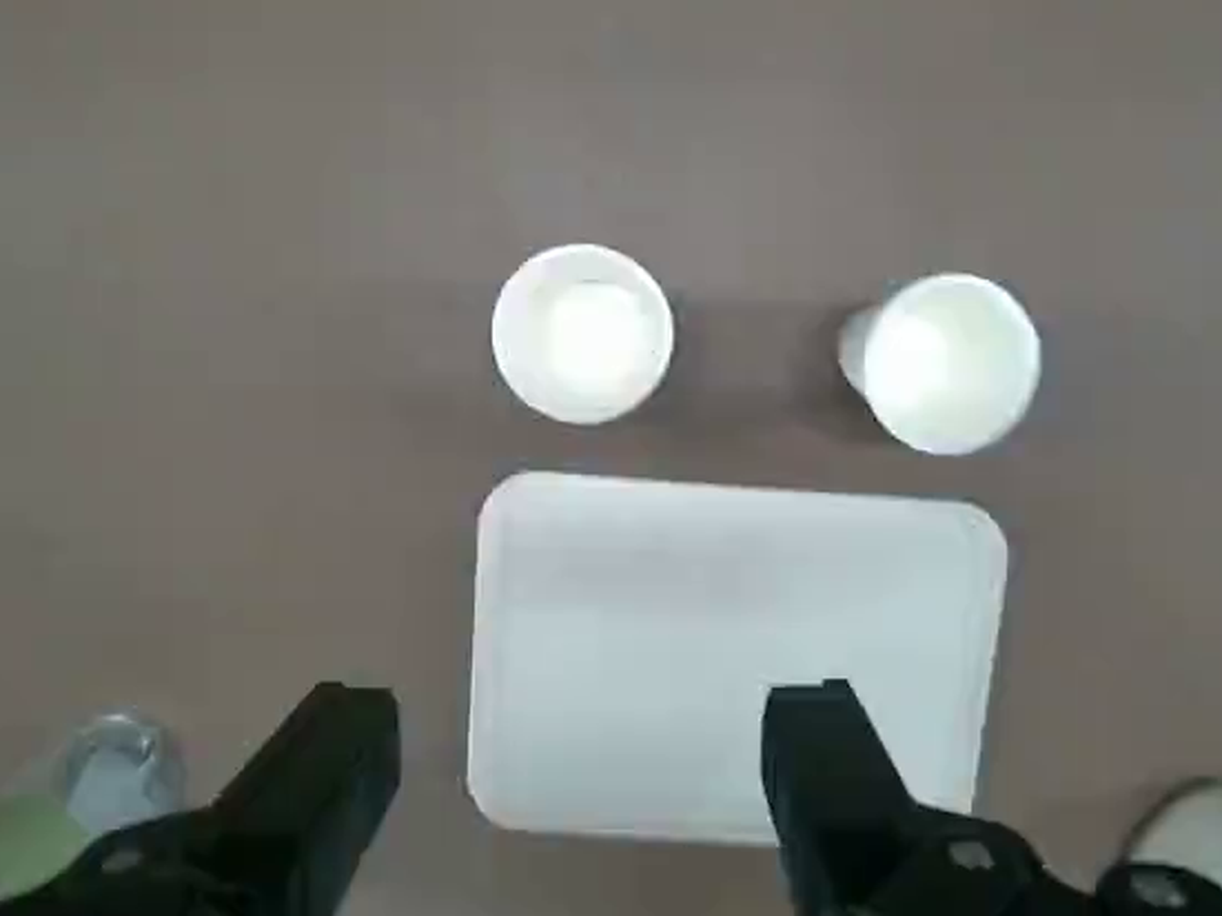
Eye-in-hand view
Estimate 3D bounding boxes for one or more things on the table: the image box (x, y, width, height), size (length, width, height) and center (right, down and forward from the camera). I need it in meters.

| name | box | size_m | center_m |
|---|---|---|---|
| white cup | [838, 273, 202, 182] | [0.080, 0.079, 0.104] | [0.154, -0.050, 0.430] |

